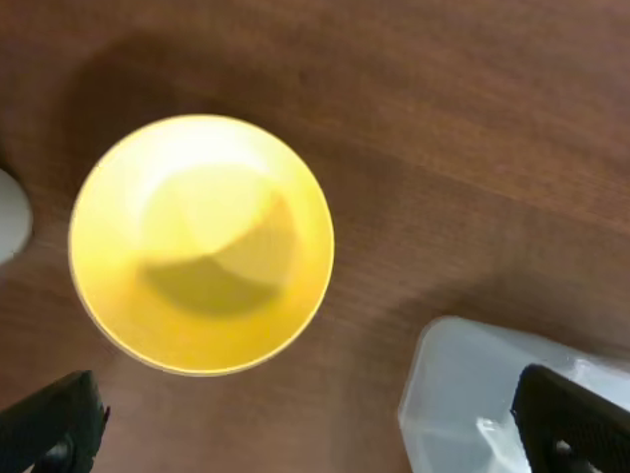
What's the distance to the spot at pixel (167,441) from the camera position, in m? 0.254
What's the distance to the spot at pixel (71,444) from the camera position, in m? 0.083
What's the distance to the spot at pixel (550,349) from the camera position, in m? 0.264
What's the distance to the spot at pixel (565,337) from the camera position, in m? 0.264
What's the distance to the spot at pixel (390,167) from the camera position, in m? 0.252
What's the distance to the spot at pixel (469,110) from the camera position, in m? 0.250
